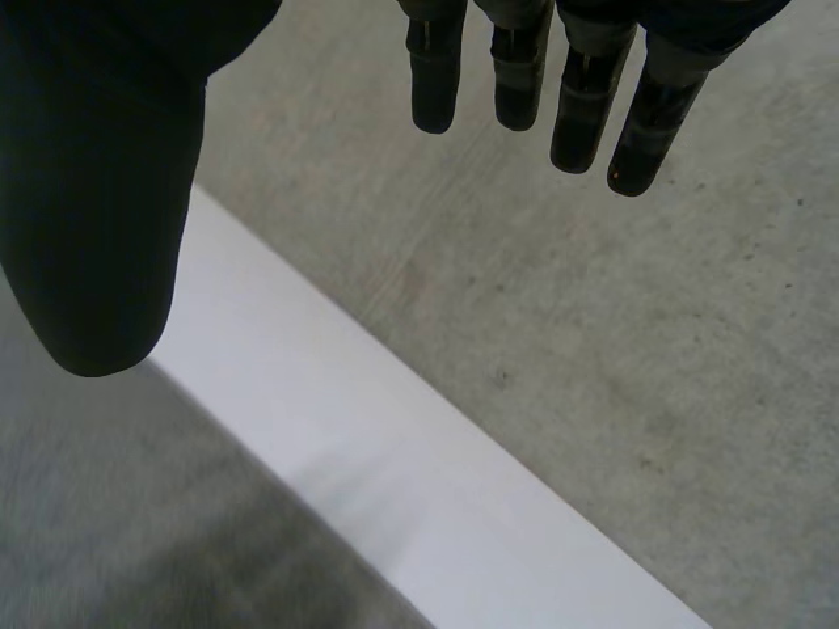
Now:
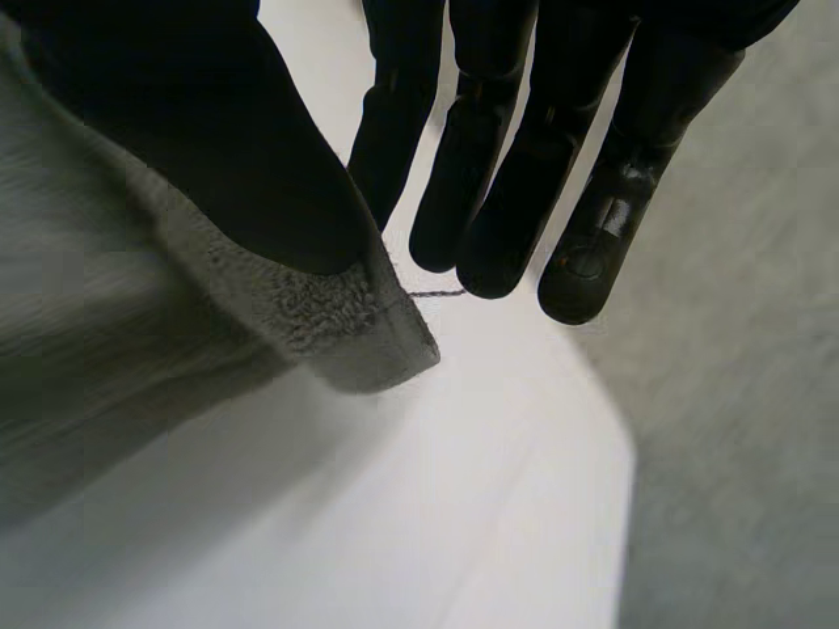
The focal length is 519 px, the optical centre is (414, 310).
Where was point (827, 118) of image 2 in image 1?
[787, 357]
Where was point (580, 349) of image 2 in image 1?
[665, 585]
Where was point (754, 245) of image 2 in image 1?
[778, 462]
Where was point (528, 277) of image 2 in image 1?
[598, 534]
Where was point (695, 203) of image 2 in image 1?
[714, 439]
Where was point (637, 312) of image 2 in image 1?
[703, 539]
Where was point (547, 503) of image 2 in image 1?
out of view
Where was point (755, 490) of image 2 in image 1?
out of view
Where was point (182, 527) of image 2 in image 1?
out of view
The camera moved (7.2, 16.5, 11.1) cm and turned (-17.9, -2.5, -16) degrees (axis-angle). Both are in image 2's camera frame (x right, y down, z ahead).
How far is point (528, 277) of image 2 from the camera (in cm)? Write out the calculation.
Match in image 1: (598, 534)
Lens distortion: small
Corrected for the turn = (598, 534) rotated by (17.9, 2.5, 16) degrees = (563, 404)
Disparity in y = 404 - 277 = 127 px
Pixels from centre = 404 - 310 = 94 px
Depth = (focal length × move down - pixels from centre × move ahead) / disparity = (519 × 16.5 - 94 × 11.1) / 127 = (8563.5 - 1043.4) / 127 = 7520.1 / 127 = 59.2 cm
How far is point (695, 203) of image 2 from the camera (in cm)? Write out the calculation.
Match in image 1: (714, 439)
Lens distortion: small
Corrected for the turn = (714, 439) rotated by (17.9, 2.5, 16) degrees = (704, 356)
Disparity in y = 356 - 203 = 153 px
Pixels from centre = 356 - 310 = 46 px
Depth = (focal length × move down - pixels from centre × move ahead) / disparity = (519 × 16.5 - 46 × 11.1) / 153 = (8563.5 - 510.6) / 153 = 8052.9 / 153 = 52.6 cm
